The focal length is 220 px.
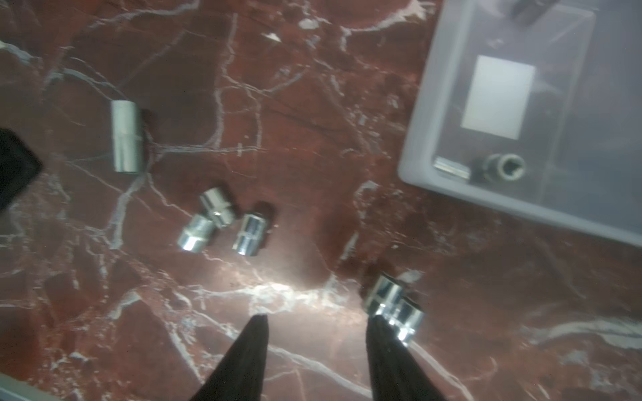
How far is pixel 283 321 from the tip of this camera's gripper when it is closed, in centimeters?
7.9

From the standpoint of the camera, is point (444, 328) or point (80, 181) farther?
point (80, 181)

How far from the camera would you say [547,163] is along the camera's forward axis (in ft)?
0.476

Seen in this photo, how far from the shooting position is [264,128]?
0.164 m

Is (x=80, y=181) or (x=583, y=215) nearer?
(x=583, y=215)

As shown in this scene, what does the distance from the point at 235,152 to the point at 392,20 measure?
140 mm

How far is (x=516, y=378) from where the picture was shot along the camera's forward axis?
14.8cm

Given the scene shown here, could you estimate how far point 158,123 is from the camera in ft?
0.565

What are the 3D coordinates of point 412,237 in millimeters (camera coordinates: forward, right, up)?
(155, 66, -25)

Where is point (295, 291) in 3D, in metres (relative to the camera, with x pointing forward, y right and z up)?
(0.162, -0.014, -0.062)

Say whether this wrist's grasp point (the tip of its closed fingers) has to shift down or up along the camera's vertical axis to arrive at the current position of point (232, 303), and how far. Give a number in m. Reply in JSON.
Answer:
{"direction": "down", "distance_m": 0.022}

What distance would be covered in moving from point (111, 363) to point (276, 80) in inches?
9.41

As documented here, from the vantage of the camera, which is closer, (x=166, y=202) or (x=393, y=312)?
(x=393, y=312)

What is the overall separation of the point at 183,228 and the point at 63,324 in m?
0.125

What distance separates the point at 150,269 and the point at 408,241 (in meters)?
0.192

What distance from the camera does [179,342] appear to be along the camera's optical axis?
171 millimetres

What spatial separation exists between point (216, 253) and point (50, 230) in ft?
0.461

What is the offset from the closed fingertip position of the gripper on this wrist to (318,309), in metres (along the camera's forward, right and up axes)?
(0.065, 0.002, -0.023)

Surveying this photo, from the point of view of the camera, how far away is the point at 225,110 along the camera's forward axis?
167 mm

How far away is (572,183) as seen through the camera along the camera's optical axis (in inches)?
5.65

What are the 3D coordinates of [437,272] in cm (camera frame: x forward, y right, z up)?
(15.3, 8.3, -4.7)

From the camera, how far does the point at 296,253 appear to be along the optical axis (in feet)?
0.532

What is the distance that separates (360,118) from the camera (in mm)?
158

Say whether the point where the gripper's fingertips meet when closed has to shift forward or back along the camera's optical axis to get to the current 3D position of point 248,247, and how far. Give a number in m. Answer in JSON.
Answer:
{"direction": "forward", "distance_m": 0.055}

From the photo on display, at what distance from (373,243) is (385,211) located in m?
0.022
